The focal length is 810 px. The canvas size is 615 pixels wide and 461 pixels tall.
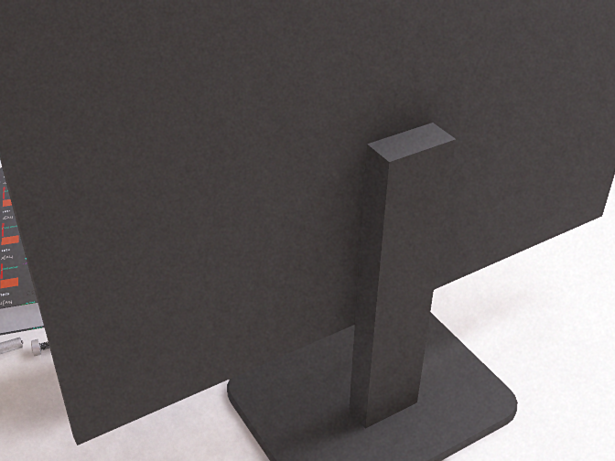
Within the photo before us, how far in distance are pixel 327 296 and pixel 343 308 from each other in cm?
2.5

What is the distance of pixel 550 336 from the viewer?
2.600 ft

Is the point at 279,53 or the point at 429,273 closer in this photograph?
the point at 279,53

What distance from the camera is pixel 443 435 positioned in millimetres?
685

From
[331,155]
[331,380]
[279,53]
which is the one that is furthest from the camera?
[331,380]

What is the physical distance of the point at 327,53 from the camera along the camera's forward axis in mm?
482

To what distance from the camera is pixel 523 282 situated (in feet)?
2.801

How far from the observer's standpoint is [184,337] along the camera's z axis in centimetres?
55.0

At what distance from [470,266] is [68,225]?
362 mm

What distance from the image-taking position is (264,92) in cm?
47.3

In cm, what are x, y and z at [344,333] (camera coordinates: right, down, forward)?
(3.5, 9.8, 77.8)

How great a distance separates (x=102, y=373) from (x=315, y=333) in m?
0.170

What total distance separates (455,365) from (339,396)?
114 millimetres

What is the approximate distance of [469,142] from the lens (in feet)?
1.962

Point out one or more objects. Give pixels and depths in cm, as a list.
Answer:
- monitor (296, 196): 53.3 cm

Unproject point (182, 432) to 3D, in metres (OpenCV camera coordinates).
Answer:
(-0.107, 0.173, 0.697)

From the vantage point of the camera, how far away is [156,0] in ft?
1.331
